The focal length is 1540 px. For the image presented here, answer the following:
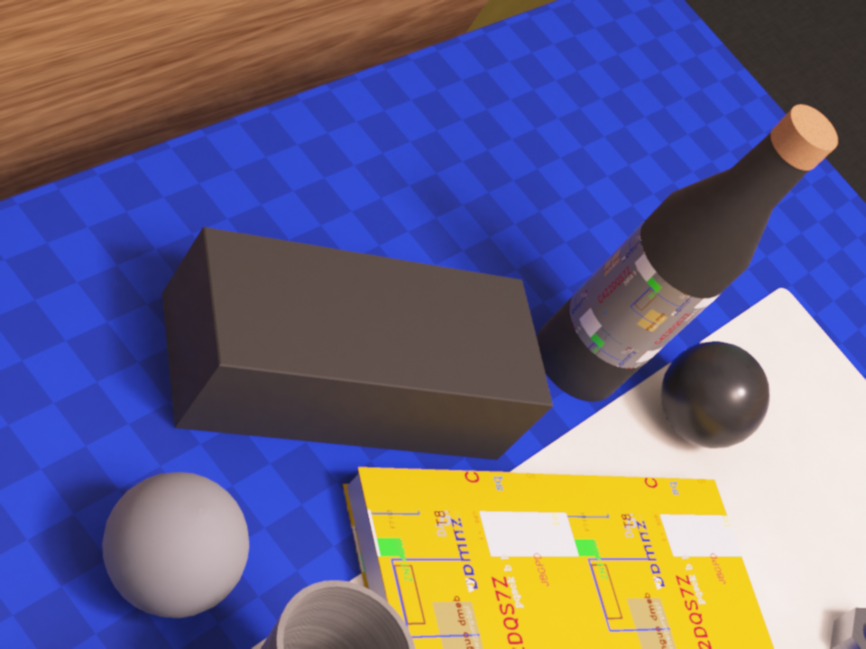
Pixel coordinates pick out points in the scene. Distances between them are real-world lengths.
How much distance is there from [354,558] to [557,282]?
0.273m

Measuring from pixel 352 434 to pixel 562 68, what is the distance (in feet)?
1.347

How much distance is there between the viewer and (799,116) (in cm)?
79.6

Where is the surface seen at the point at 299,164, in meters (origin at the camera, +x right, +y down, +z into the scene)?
(-0.081, -0.098, 0.937)

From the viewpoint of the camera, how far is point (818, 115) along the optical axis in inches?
31.70

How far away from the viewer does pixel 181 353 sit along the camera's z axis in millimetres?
791

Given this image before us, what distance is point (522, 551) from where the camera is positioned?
2.707 feet

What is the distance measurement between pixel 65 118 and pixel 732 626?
543mm

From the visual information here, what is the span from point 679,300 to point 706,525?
0.456 ft

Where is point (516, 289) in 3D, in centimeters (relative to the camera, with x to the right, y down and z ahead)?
(4.7, -2.0, 87.3)

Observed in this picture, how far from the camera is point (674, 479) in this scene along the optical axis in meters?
0.911

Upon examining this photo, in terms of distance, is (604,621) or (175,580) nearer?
(175,580)

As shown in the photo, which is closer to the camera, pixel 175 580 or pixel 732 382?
pixel 175 580

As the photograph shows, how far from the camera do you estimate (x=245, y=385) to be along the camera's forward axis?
30.03 inches

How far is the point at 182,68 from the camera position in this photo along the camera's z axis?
108.9 centimetres

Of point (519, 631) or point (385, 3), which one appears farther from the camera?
point (385, 3)

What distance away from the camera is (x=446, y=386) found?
2.644ft
